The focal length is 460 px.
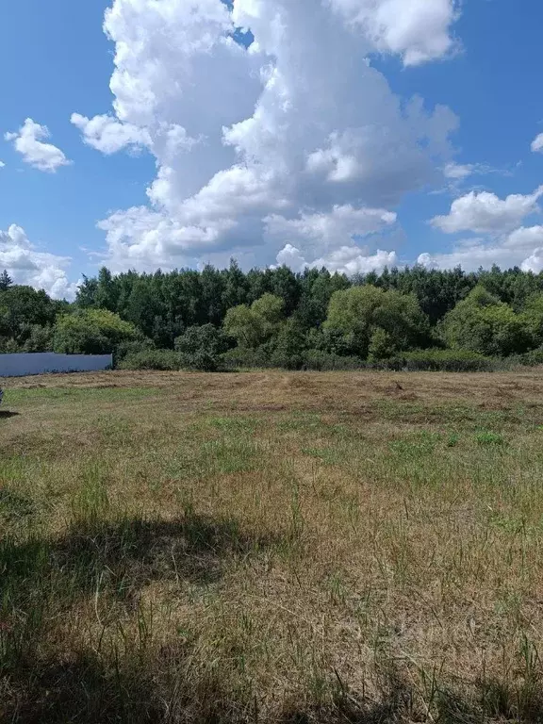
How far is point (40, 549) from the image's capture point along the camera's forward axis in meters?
3.95

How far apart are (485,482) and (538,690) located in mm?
4148

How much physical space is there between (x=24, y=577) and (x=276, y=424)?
915 centimetres

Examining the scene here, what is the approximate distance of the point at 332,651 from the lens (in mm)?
2688

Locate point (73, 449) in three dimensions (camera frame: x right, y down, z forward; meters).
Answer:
(-3.96, 1.74, 9.16)

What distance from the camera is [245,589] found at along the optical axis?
3.39 metres

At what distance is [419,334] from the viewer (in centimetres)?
6341

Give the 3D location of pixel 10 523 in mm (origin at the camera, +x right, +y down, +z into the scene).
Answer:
(-2725, 1690, 4801)

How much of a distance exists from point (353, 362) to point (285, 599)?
132ft

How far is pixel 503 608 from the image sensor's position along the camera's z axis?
10.1ft

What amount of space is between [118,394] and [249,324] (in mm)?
38994

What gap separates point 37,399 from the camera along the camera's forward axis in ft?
63.8

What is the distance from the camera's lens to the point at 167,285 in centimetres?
7662

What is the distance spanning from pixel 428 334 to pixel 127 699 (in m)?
67.6

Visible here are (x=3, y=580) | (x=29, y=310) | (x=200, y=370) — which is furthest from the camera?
(x=29, y=310)

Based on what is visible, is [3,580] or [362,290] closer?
[3,580]

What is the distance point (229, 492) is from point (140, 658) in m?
3.28

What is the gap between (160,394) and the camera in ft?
69.8

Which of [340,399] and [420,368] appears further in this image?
[420,368]

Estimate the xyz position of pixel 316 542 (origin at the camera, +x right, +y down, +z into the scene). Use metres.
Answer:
(0.41, 1.65, 4.20)

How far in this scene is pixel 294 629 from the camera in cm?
289

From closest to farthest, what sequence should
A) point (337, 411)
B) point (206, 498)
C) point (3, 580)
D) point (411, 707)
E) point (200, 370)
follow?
point (411, 707) < point (3, 580) < point (206, 498) < point (337, 411) < point (200, 370)

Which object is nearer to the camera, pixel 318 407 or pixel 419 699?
pixel 419 699
